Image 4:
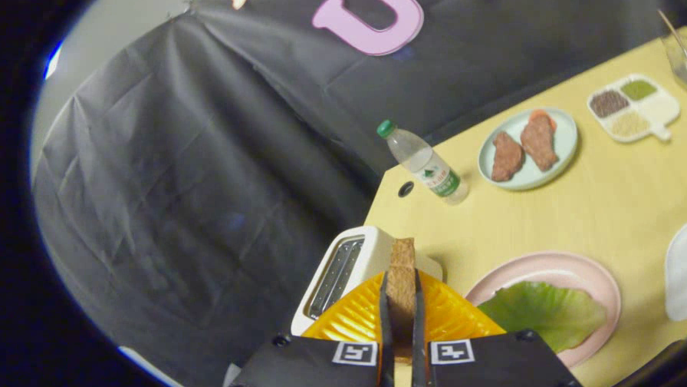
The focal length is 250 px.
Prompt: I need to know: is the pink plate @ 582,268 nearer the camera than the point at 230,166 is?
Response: Yes

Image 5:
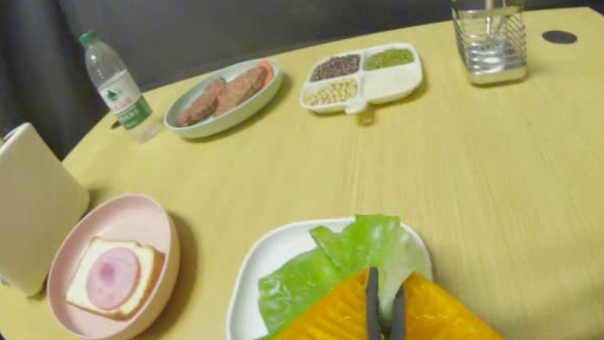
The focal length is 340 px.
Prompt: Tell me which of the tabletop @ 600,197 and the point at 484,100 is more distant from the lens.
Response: The point at 484,100

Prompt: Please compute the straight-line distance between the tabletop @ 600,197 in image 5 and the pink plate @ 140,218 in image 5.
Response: ~44.3 centimeters

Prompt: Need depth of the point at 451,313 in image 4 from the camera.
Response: ~9.2 centimeters

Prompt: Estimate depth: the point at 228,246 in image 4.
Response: ~74.4 centimeters

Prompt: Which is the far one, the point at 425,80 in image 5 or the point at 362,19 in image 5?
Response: The point at 362,19 in image 5

